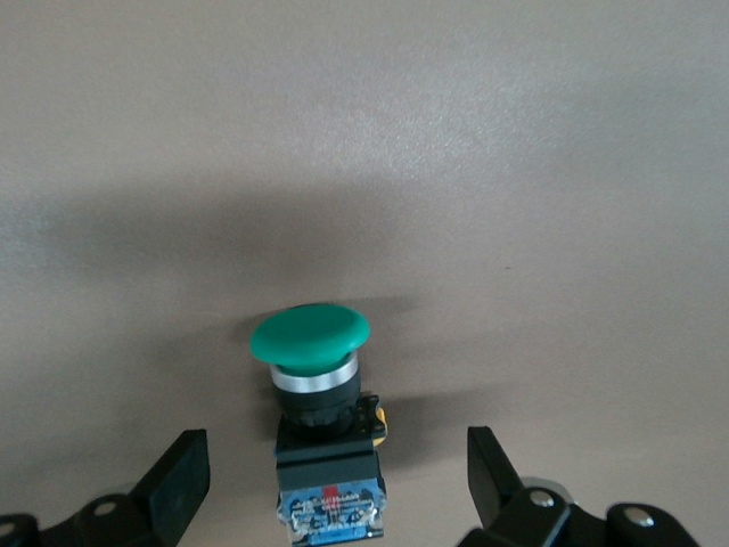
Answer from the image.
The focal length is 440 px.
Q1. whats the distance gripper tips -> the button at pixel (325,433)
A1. Roughly 0.017 m.

